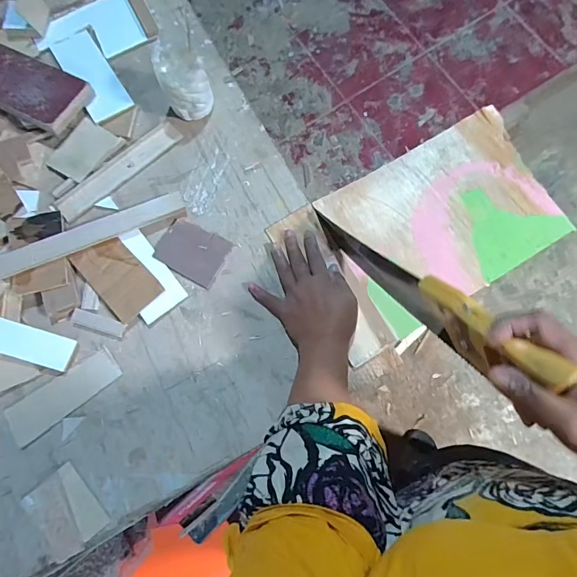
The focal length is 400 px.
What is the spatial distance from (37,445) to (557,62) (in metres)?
1.588

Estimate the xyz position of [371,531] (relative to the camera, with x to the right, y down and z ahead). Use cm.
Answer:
(5.7, 16.8, 27.8)

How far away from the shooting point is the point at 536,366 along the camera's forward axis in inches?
11.19

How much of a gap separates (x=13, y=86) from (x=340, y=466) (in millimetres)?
677

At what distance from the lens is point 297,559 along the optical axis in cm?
24.0

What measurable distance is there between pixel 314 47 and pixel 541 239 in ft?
3.434

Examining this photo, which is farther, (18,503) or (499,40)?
(499,40)

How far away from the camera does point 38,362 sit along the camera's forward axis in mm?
521

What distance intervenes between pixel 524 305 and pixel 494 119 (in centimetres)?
78.0

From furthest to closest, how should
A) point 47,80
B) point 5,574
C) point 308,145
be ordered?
point 308,145 > point 47,80 > point 5,574

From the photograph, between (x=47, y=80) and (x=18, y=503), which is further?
(x=47, y=80)

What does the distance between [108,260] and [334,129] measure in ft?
2.936

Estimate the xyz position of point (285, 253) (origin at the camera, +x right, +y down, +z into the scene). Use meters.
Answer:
(-0.005, -0.047, 0.544)

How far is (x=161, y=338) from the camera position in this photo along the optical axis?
0.534 m

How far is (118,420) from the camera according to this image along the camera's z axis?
1.684ft

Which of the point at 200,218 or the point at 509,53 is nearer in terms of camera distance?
the point at 200,218

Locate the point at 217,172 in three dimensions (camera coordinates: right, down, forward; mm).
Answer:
(-104, -168, 583)

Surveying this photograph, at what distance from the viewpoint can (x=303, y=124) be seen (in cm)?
123.5

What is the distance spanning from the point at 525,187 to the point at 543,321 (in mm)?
355

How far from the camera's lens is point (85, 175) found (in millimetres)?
579

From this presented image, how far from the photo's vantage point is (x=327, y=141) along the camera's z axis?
1.215 m

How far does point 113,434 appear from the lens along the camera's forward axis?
509 mm

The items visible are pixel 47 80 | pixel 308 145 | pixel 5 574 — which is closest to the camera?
pixel 5 574
